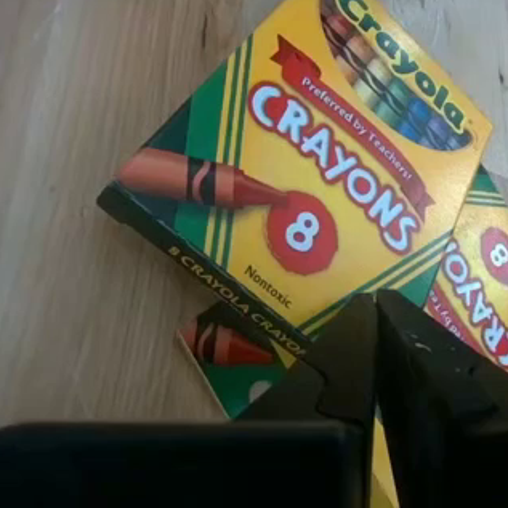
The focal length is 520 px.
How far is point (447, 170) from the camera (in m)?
0.145
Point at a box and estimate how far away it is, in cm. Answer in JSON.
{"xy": [295, 185], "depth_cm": 11.5}
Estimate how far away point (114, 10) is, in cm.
11.2
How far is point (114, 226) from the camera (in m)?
0.100
